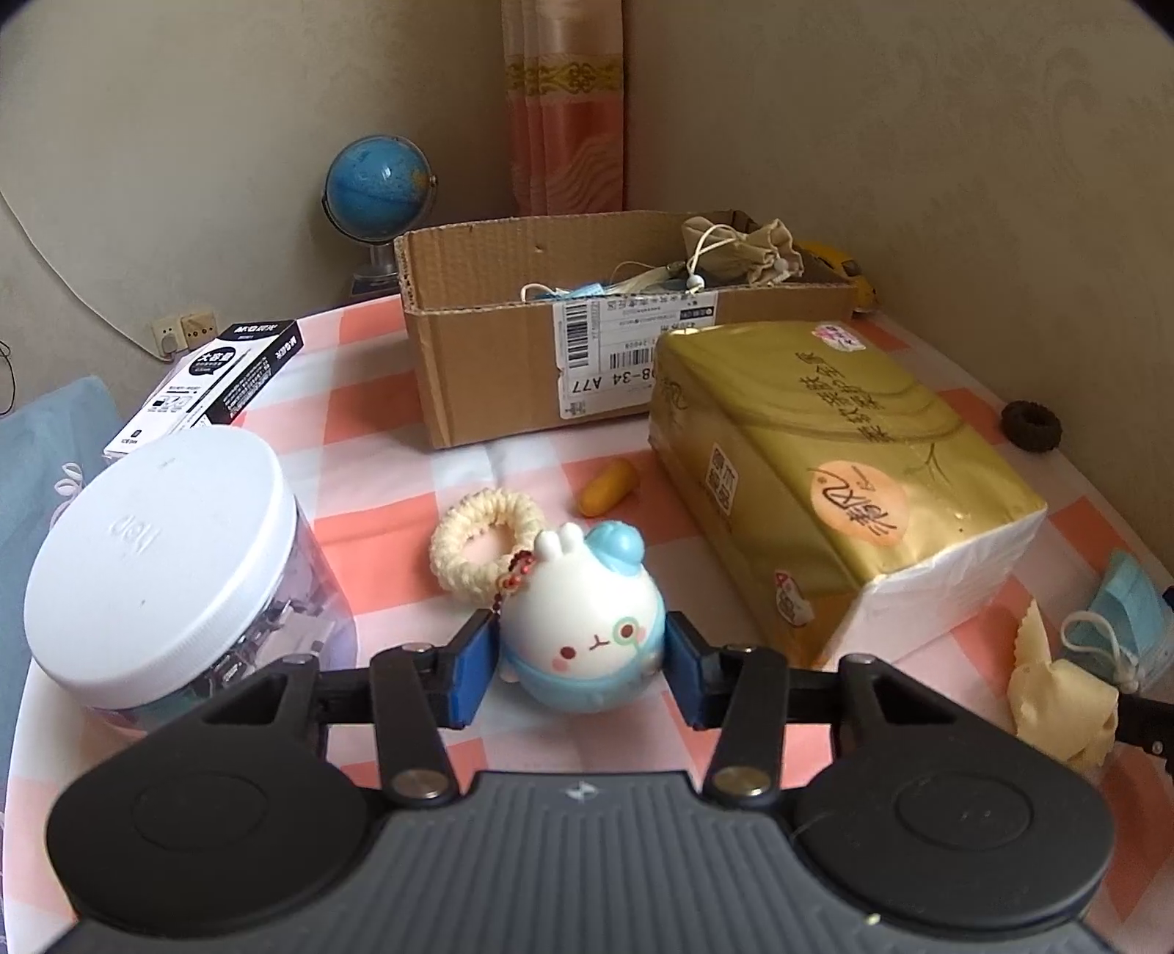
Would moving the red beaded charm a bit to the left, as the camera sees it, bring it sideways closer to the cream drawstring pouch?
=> No.
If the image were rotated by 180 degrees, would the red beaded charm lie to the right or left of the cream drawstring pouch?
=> Right.
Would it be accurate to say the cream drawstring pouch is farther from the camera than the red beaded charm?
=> Yes.
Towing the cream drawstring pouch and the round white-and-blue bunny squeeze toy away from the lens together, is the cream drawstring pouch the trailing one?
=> No.
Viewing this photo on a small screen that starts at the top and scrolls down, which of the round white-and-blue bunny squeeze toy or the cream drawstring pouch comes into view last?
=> The round white-and-blue bunny squeeze toy.
